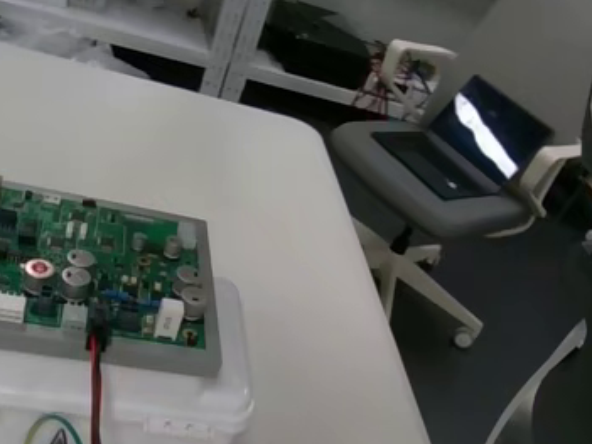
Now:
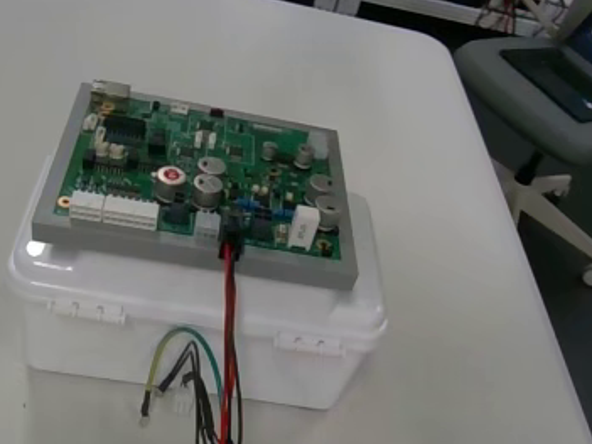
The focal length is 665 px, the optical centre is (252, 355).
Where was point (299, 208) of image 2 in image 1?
[164, 301]
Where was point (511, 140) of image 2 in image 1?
[386, 213]
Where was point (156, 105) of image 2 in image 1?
[28, 195]
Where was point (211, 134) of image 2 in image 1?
[83, 224]
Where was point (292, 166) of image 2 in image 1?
[162, 256]
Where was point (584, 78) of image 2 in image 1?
[447, 160]
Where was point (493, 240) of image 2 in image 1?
[361, 316]
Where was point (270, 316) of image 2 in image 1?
[139, 403]
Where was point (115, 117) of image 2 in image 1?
out of view
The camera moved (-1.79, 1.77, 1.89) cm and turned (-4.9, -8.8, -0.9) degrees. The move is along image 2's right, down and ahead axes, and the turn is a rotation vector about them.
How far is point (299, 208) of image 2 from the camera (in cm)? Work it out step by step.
Same point in image 1: (164, 301)
Lens distortion: small
Corrected for the turn = (164, 301) rotated by (4.9, 8.8, 0.9) degrees = (268, 243)
Disparity in y = 243 − 208 = 35 px
Pixels from centre = 243 − 355 = -112 px
Depth = (focal length × move down − pixels from centre × move ahead) ÷ disparity = (665 × 1.77 − (-112) × 1.89) ÷ 35 = (1177.05 − (-211.68)) ÷ 35 = 1388.73 ÷ 35 = 39.7 cm
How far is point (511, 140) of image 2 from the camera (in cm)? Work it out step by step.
Same point in image 1: (386, 213)
Lens distortion: small
Corrected for the turn = (386, 213) rotated by (4.9, 8.8, 0.9) degrees = (504, 147)
Disparity in x = 504 − 511 = -7 px, too small to triangulate
Depth by eye ≈ 183.9 cm
